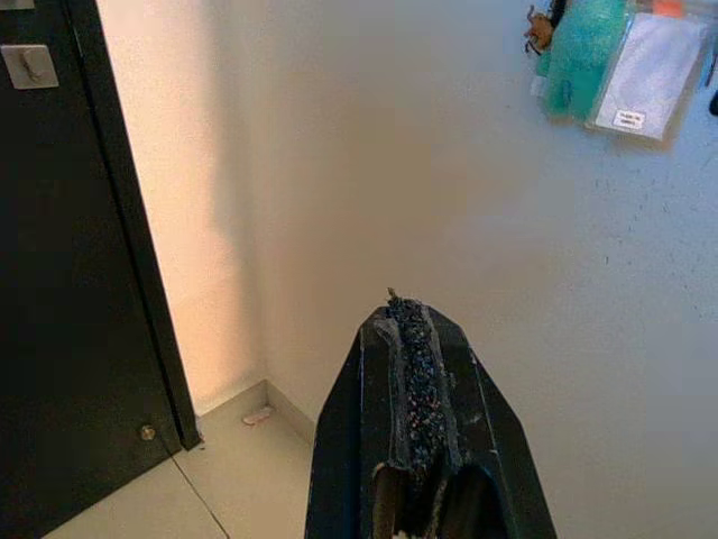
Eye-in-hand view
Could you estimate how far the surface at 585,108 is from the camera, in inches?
~14.7 in
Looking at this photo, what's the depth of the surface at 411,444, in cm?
~6.8 cm
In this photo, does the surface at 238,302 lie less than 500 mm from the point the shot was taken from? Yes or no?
no
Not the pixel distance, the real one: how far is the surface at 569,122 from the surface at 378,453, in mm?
~424 mm
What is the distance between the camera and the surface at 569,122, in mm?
~413 mm
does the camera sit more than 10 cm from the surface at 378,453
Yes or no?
no
